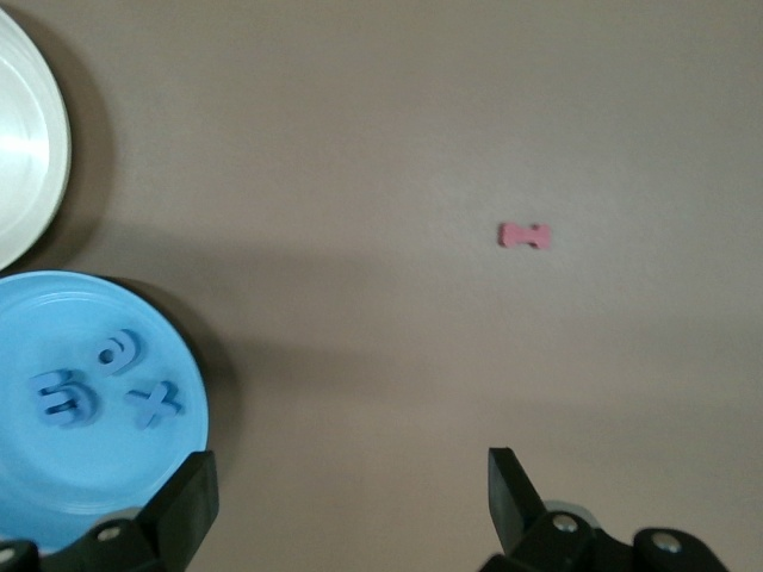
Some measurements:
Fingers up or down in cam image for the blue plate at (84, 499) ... down
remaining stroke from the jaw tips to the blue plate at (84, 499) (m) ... 0.143
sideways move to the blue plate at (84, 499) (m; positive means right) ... -0.196
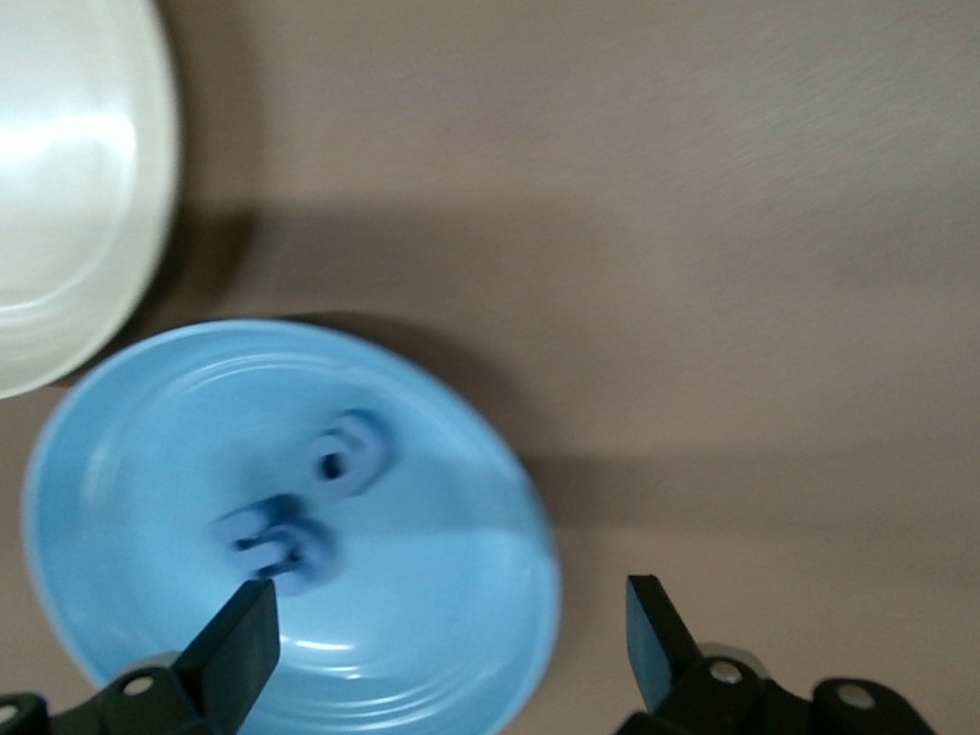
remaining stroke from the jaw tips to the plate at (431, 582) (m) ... 0.063
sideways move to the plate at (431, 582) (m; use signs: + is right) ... -0.013
